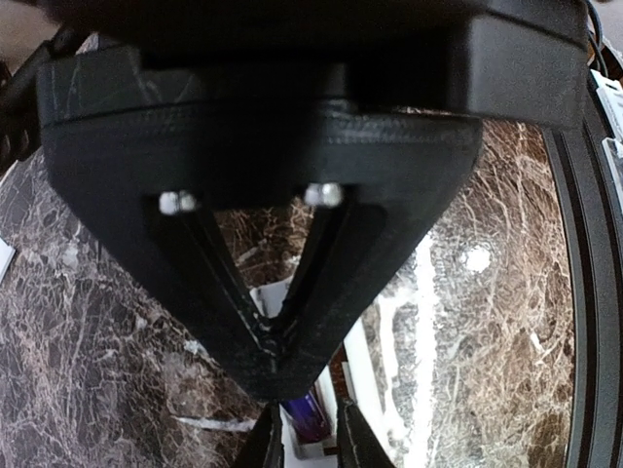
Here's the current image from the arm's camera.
Input: How far should you strafe to line up with the remote control located at (368, 375)?
a. 2.2 cm to the left
b. 2.2 cm to the right
Output: b. 2.2 cm to the right
Input: What is the projected distance from the fingertips to the remote control located at (368, 375) along the approach direction?
a. 1.2 cm
b. 2.5 cm
Output: b. 2.5 cm
